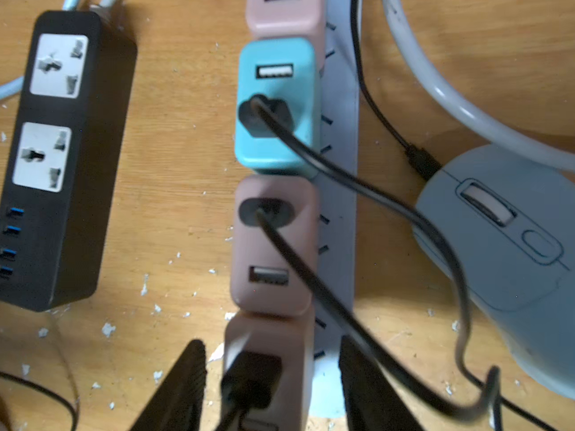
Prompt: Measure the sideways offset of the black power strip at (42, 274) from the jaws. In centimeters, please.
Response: 12.6 centimeters to the left, more or less.

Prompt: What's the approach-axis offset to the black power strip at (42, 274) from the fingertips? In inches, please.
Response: Around 2.4 inches forward.

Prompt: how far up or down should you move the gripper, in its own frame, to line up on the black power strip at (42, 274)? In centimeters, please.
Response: Shift 2.5 centimeters down.

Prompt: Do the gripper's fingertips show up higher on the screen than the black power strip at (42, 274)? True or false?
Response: False.

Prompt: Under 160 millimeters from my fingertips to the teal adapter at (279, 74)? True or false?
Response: true

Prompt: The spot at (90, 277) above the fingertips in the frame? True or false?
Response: True.

